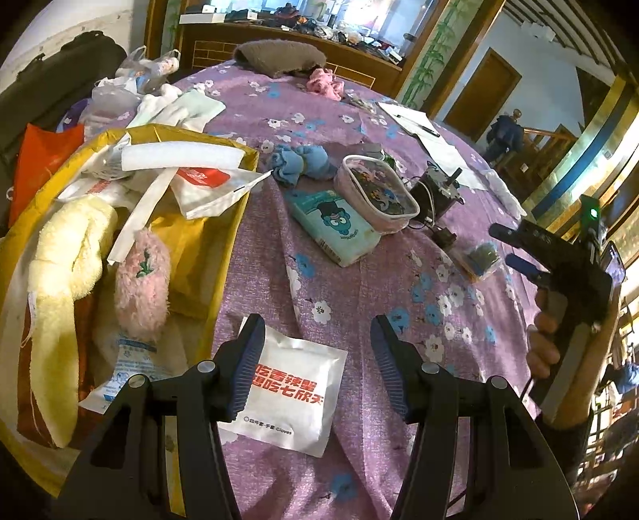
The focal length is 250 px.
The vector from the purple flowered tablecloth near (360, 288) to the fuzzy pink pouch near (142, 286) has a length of 163 mm.
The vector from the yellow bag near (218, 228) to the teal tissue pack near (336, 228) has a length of 101 mm.
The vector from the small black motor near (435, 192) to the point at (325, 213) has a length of 148 mm.
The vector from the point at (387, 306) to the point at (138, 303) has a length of 184 mm.
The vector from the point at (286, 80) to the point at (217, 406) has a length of 605 mm.
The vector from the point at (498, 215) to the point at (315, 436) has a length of 544 mm.
